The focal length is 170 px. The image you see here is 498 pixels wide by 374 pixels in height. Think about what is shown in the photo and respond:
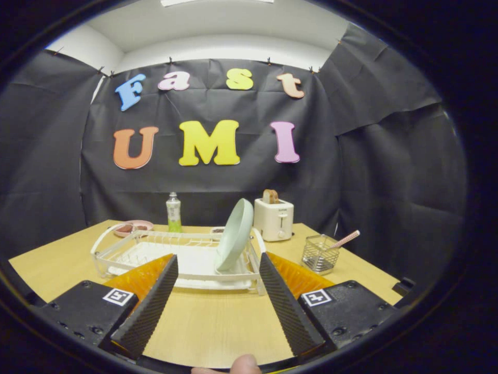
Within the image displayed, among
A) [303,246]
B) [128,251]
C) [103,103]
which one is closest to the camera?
[128,251]

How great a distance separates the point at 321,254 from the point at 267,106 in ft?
3.132

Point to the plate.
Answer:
(233, 234)

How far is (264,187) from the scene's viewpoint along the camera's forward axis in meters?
0.942

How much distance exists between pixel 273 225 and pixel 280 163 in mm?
485

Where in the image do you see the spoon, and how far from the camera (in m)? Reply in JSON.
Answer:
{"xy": [345, 239], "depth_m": 0.352}

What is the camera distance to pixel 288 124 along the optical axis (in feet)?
3.196

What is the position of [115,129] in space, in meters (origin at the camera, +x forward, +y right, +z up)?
(0.717, -0.799, 0.420)

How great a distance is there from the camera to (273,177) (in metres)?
0.956

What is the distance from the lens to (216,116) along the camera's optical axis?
0.868m

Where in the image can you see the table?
(207, 322)

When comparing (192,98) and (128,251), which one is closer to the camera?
(128,251)

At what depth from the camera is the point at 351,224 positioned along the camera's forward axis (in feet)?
2.870

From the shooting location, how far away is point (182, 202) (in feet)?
2.749

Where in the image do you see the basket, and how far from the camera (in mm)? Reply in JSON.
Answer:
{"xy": [321, 253], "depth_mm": 365}

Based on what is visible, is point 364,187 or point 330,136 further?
point 330,136

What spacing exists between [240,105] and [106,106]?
3.050 feet

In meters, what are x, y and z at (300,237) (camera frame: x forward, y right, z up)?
(0.659, 0.227, -0.242)

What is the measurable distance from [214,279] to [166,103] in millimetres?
1035

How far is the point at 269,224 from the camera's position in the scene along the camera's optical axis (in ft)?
2.030

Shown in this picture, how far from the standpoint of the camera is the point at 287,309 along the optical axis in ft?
0.224
